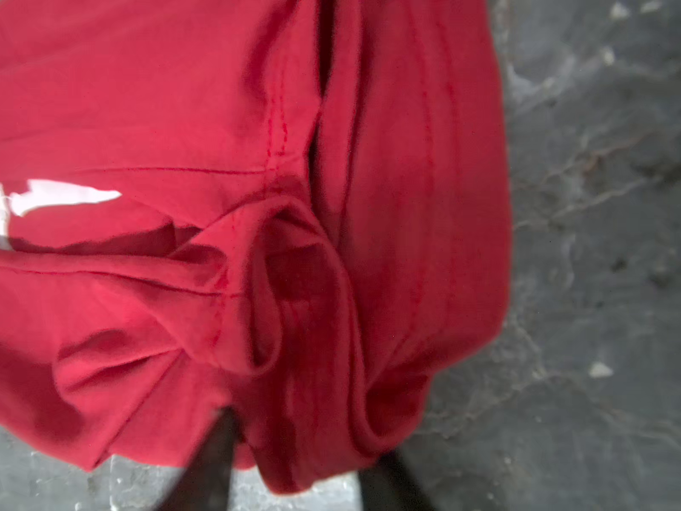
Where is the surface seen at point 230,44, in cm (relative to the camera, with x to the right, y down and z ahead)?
(-3.5, -6.3, 8.6)

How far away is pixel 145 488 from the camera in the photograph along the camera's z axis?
0.121m

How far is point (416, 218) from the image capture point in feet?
0.293

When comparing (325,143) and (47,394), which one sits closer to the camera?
(325,143)

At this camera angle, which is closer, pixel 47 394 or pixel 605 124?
pixel 605 124

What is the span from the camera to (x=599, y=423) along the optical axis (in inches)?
3.39

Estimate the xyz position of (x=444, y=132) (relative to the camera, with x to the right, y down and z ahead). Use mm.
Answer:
(29, -33, 87)

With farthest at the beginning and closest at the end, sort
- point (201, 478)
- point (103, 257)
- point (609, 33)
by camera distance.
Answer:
point (103, 257)
point (609, 33)
point (201, 478)

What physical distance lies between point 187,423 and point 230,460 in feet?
0.151

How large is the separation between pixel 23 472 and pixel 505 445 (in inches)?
9.71

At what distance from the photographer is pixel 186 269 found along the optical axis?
0.314 ft

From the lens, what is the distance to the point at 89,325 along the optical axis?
0.113m

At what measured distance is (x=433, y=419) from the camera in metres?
0.094

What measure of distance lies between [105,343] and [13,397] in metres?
0.065

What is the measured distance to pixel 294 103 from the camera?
0.283 feet

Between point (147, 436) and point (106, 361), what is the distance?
34mm

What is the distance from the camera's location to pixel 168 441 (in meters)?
0.104

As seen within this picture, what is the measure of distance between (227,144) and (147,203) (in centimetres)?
4.2

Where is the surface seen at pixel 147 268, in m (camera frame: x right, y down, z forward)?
(-0.073, 0.005, 0.098)

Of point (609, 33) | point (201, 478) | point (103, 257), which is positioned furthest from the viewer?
point (103, 257)

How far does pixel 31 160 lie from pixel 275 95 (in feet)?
0.403

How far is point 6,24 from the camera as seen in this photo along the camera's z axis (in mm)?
105

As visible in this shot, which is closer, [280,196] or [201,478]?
[201,478]
